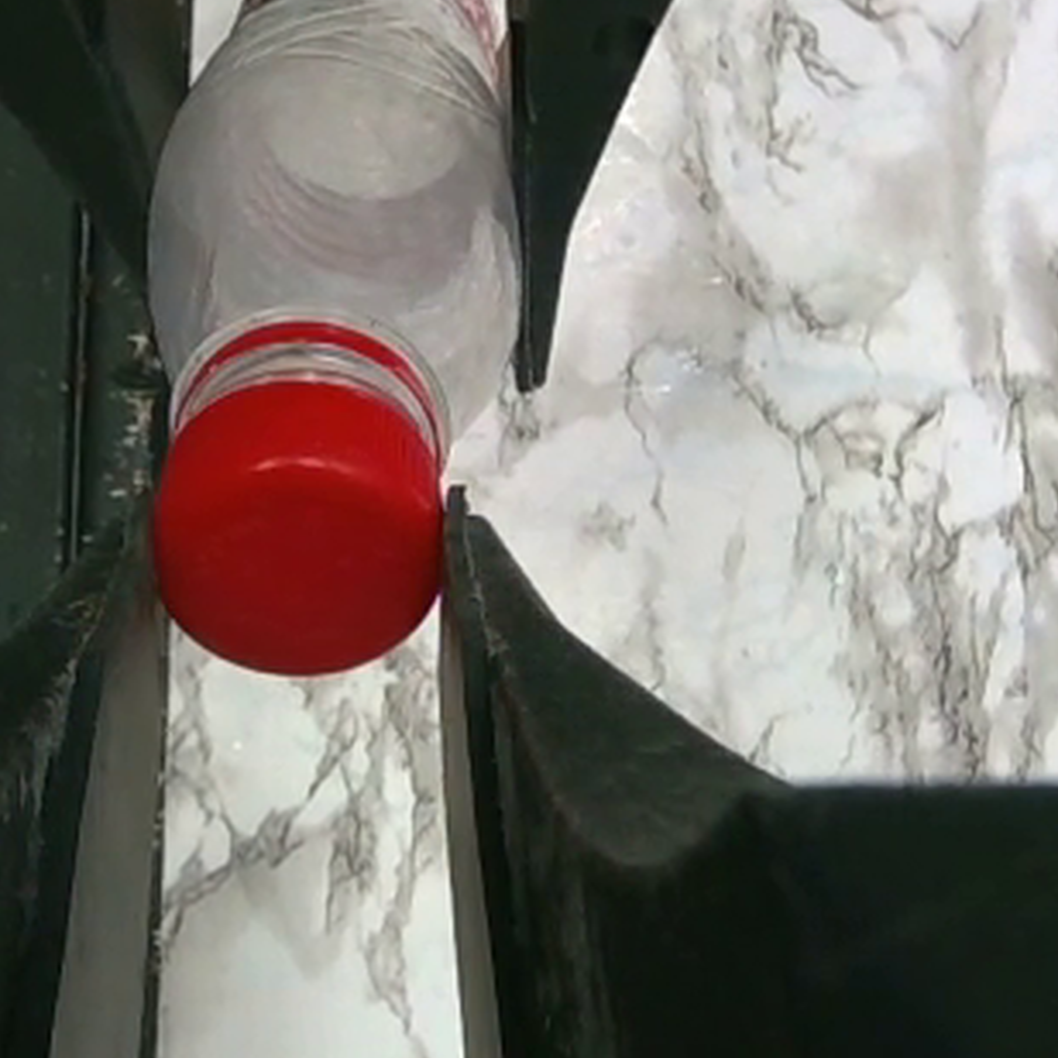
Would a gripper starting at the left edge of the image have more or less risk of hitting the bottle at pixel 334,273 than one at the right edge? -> more
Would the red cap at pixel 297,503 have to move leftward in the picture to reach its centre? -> no
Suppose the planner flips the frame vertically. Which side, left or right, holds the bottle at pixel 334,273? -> left
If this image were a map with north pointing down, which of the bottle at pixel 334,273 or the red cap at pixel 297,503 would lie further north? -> the red cap
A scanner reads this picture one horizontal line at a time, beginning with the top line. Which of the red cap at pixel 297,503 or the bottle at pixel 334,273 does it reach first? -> the bottle
